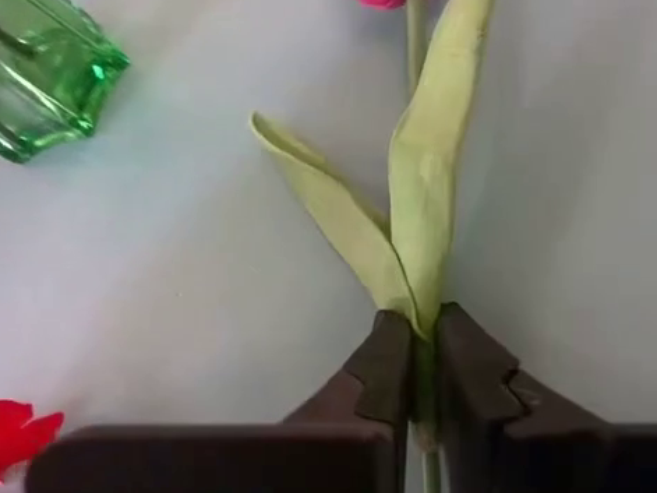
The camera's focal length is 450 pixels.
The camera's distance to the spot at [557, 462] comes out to 0.040 m.
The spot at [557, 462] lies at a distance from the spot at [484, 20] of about 0.121 m.
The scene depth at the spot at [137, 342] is 0.137 m.
